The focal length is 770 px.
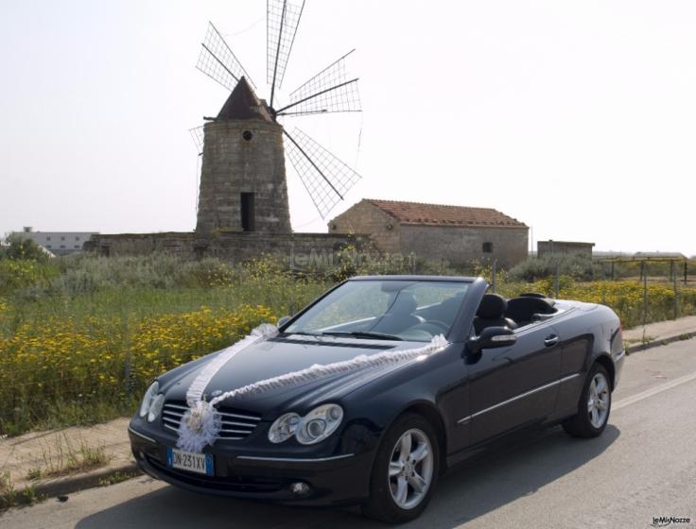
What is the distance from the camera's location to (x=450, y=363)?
16.9ft

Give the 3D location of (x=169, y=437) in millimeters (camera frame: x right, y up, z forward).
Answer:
(-1083, -1054, 4691)

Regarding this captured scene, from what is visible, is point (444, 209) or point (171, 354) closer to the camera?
point (171, 354)

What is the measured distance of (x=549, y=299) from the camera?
713 cm

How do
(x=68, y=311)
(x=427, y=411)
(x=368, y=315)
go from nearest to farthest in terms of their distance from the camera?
(x=427, y=411)
(x=368, y=315)
(x=68, y=311)

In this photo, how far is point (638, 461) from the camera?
235 inches

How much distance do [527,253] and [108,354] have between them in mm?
39243

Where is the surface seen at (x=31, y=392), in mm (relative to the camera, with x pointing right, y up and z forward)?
(-3033, -1229, 7406)

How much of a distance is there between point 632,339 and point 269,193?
63.1 feet

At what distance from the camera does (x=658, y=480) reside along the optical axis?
5.45 metres

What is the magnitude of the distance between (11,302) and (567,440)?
1014 cm

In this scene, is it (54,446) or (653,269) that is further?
(653,269)

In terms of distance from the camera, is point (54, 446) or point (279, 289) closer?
point (54, 446)

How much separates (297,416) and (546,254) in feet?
124

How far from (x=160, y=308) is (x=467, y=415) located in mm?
7480

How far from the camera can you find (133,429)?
500cm

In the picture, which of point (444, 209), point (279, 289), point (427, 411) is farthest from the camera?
point (444, 209)

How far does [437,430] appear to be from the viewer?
4.94 meters

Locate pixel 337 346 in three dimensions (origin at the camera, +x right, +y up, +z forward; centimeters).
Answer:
(-8, -58, 545)

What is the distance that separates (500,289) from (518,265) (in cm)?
2209

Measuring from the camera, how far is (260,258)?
2772 cm

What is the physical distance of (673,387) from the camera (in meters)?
9.23

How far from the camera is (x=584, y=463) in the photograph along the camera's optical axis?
5973 millimetres
